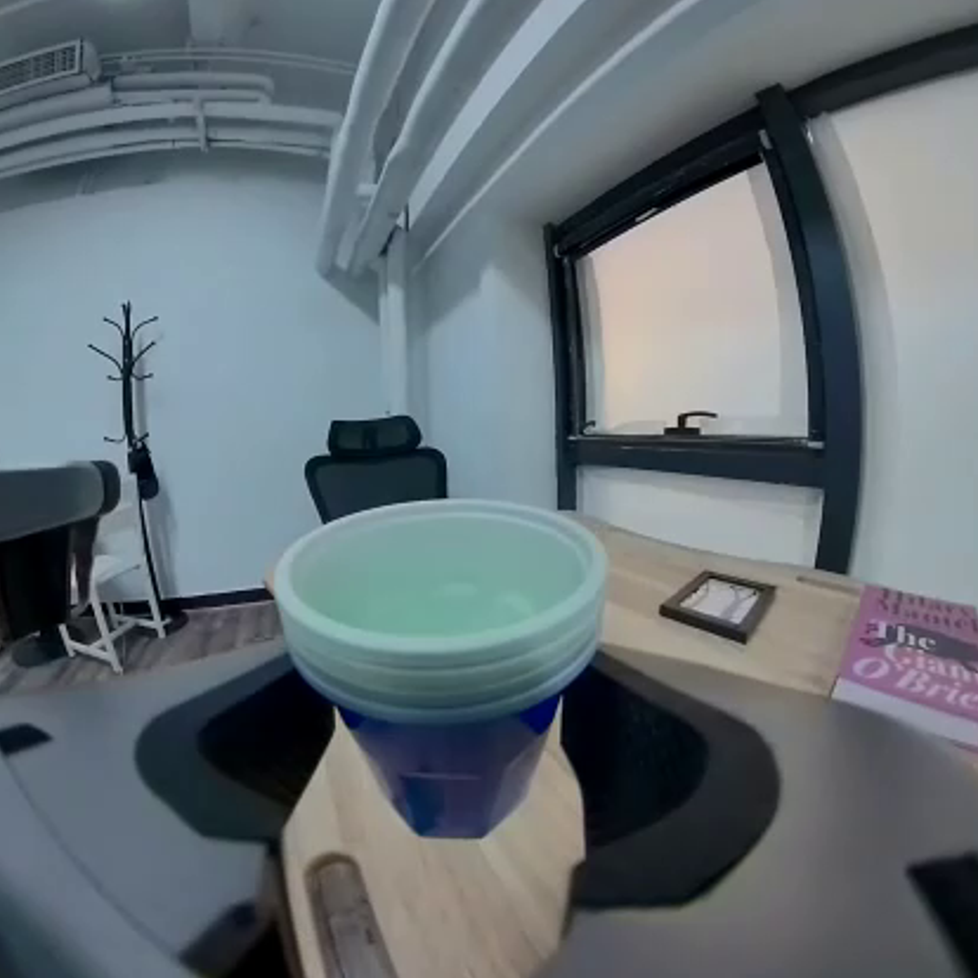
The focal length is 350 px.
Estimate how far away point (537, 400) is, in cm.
123.2
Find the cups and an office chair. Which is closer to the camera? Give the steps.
Cups: pixel (438, 664), depth ≈ 4.9 cm
Office chair: pixel (376, 466), depth ≈ 120.9 cm
Comparison: 4.9 < 120.9
Answer: cups
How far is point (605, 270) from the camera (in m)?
1.054
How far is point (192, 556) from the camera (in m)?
1.787
